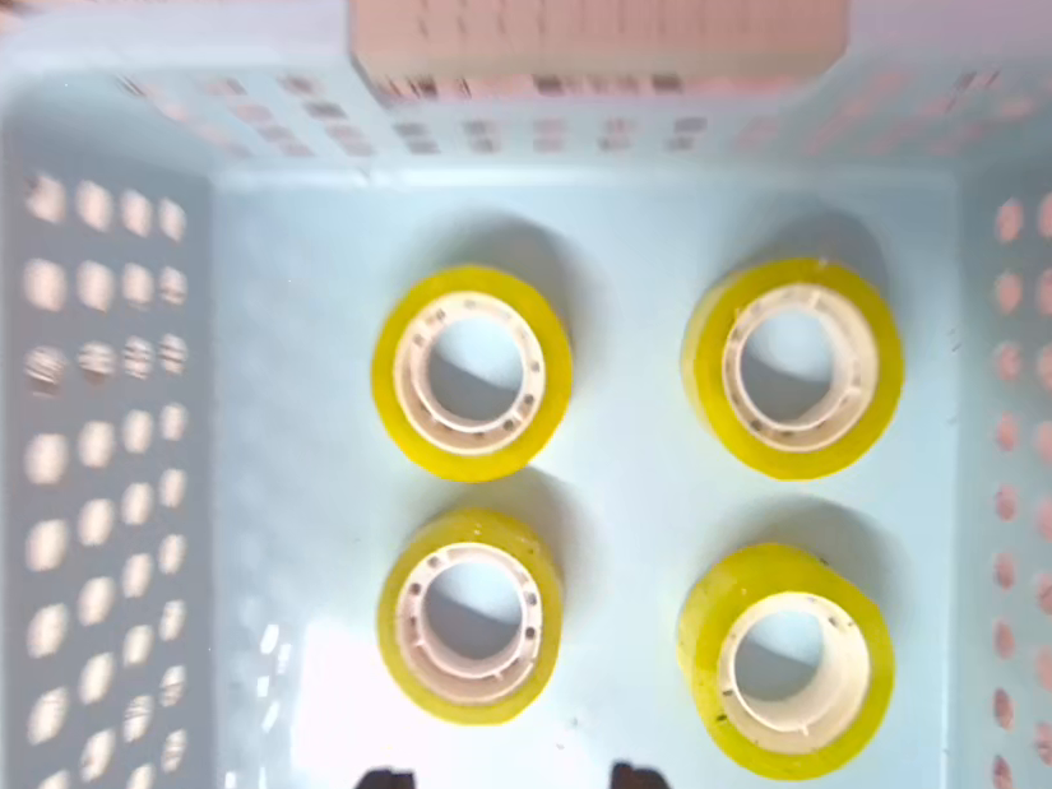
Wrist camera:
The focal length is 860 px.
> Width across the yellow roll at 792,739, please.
It's about 4.8 cm across.
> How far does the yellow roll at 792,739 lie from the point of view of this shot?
I'd say 20.7 cm.
